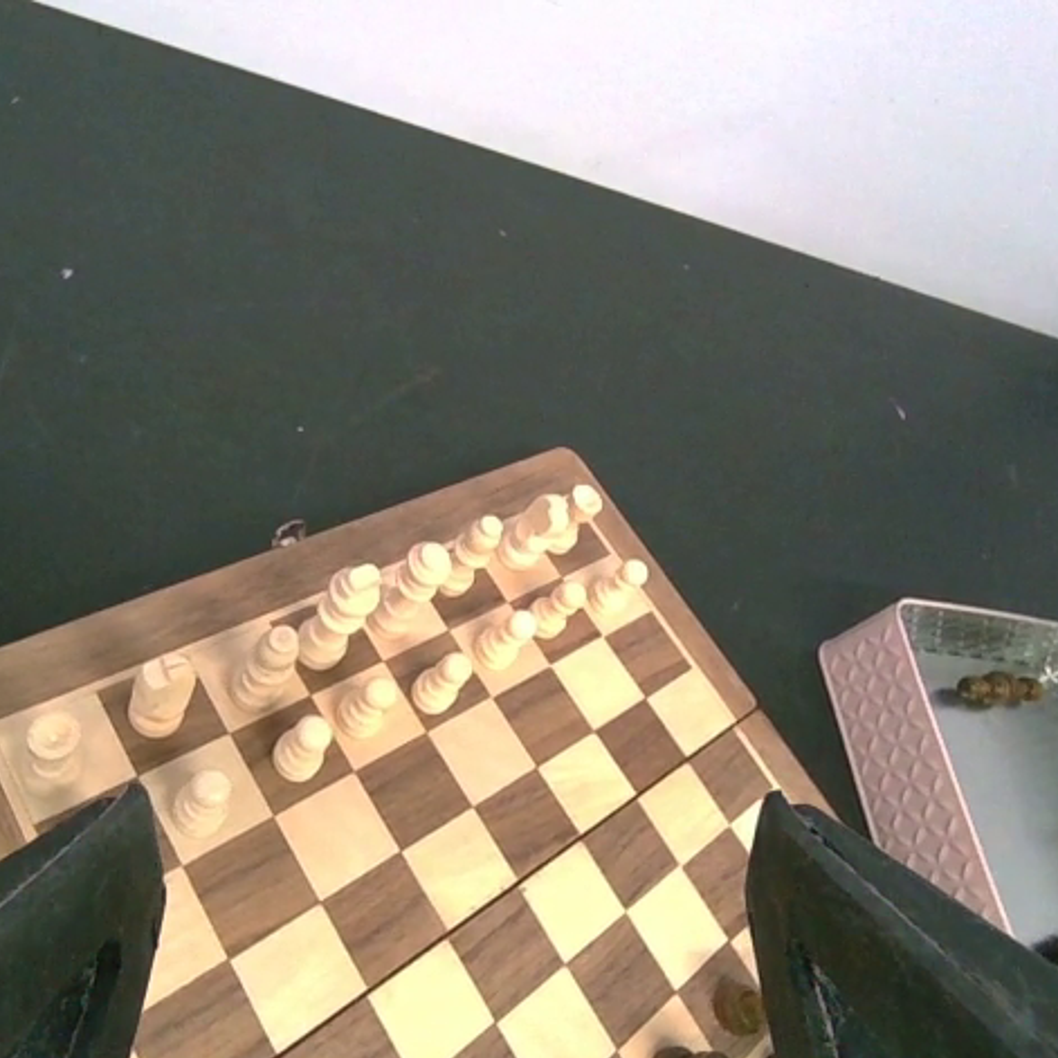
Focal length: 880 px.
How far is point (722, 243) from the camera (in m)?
0.618
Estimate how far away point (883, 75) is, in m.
0.568
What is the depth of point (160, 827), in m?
0.258
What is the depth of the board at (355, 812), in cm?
29.1
